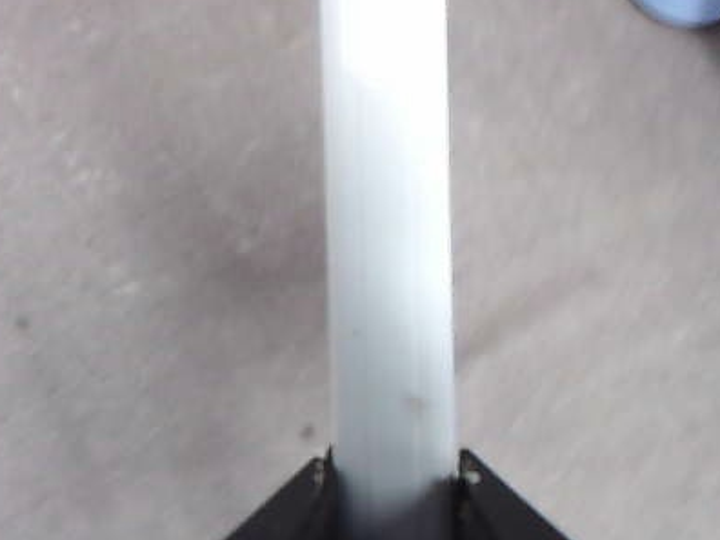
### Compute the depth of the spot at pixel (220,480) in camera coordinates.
12.7 inches

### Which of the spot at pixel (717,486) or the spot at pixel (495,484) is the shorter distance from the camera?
the spot at pixel (495,484)

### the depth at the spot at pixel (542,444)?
12.9 inches

